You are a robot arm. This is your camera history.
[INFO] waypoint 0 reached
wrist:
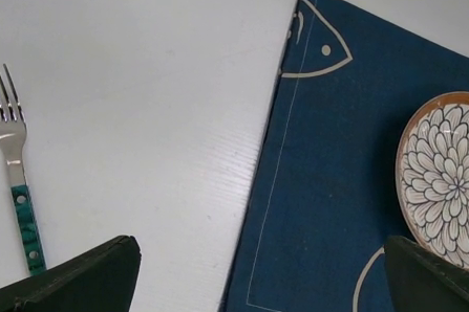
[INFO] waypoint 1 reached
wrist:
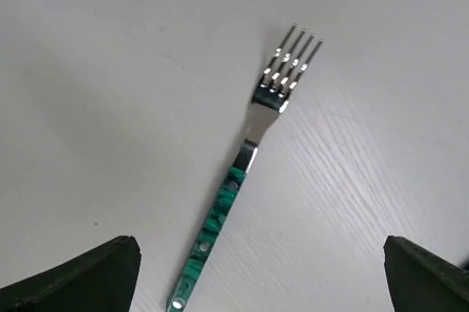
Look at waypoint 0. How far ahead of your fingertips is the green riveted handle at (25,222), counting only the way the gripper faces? ~112 mm
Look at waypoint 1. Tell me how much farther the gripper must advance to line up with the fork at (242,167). ~112 mm
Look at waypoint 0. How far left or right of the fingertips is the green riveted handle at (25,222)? 197 mm left
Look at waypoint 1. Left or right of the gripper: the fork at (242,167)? left
